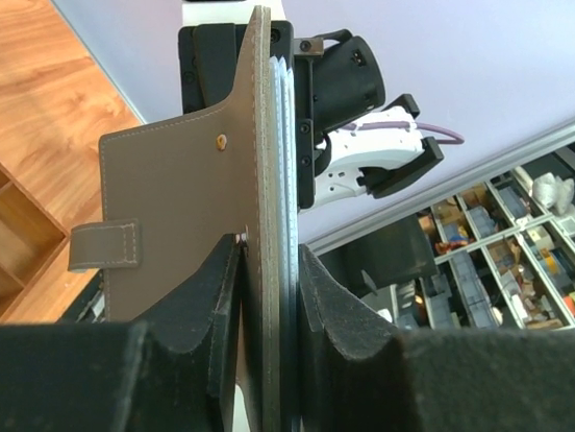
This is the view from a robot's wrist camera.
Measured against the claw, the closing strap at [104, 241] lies left.
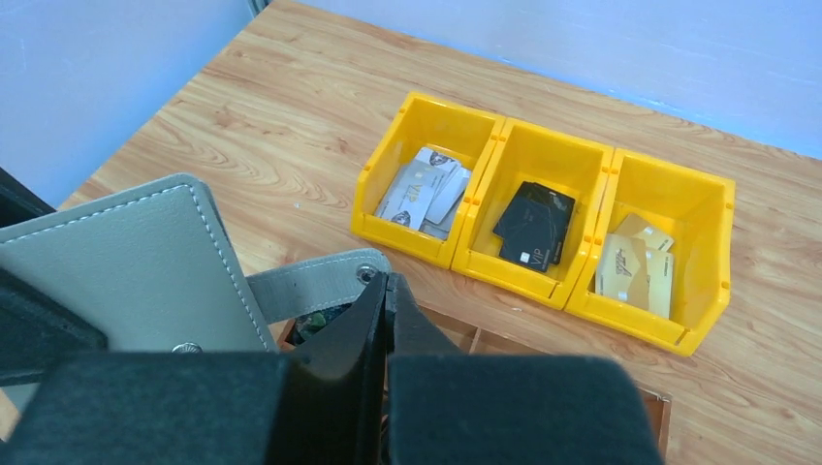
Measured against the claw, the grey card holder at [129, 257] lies left.
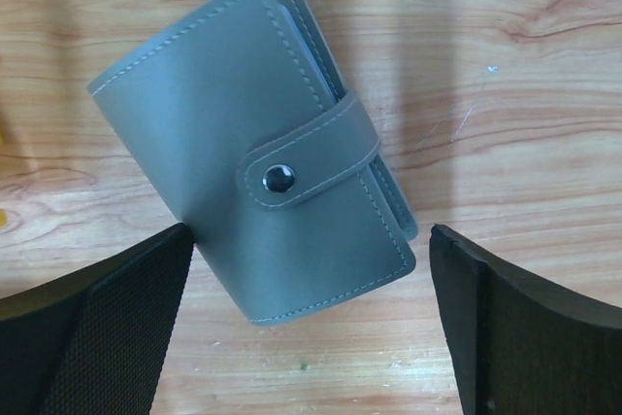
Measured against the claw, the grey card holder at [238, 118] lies left.
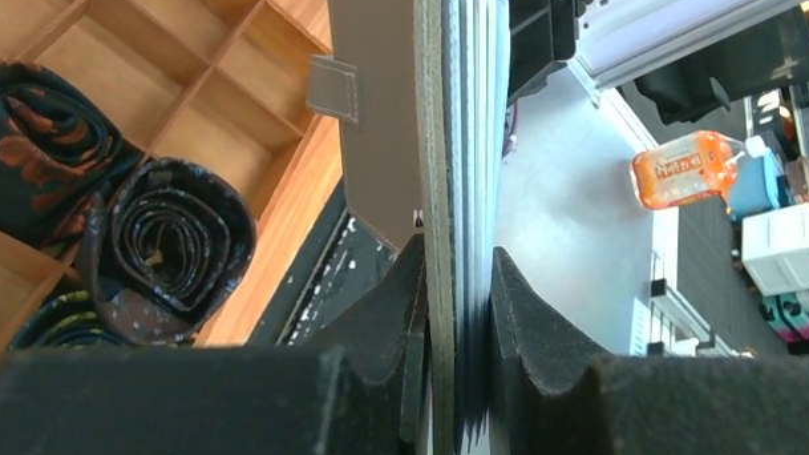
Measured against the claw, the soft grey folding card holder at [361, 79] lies left.
